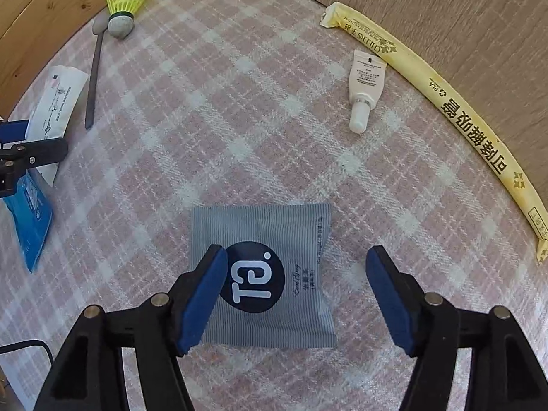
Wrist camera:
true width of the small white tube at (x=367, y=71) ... 20 mm
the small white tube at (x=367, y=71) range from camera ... 156 mm
